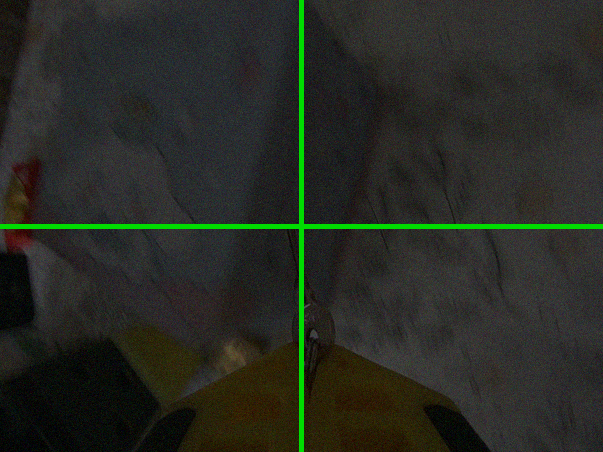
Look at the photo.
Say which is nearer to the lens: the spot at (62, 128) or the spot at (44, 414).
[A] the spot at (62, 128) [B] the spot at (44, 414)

B

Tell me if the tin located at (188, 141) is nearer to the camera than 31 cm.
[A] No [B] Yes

B

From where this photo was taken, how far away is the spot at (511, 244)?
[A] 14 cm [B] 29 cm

A

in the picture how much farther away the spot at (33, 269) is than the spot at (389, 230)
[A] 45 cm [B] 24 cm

B

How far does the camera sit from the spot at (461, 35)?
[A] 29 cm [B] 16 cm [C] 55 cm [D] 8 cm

B

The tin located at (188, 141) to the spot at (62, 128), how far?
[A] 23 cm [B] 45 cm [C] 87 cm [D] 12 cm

D

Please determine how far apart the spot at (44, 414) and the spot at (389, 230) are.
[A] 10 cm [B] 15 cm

B

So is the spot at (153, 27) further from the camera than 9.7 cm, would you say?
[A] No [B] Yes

B

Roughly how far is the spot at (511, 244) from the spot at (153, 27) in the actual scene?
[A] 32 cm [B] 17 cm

B

